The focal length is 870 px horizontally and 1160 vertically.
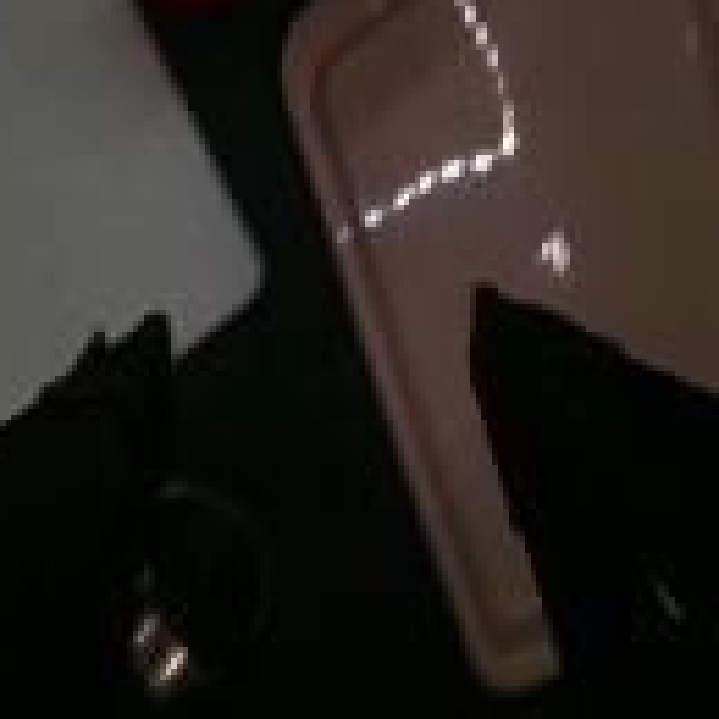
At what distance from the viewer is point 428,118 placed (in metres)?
0.275

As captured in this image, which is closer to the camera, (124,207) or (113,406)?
(113,406)

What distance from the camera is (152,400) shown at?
129 millimetres

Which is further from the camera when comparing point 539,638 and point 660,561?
point 539,638

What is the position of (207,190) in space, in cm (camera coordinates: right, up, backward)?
(-4.9, 4.0, -27.1)

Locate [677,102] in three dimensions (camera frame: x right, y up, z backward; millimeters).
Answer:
(103, 63, -287)

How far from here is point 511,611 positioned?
0.330 meters

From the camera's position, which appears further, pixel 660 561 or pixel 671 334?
pixel 671 334

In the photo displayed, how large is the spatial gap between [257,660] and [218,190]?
13.3 cm

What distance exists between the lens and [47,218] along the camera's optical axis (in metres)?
0.265

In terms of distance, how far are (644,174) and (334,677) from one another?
174mm

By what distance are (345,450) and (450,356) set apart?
4.3cm

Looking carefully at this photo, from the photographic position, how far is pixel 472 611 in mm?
319

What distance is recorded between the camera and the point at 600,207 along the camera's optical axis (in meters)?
0.293

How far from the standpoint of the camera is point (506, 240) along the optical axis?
0.291 meters

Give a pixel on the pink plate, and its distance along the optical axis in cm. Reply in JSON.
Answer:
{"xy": [555, 152], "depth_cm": 28.5}

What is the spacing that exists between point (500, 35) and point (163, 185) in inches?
4.41

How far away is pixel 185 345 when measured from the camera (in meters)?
0.284
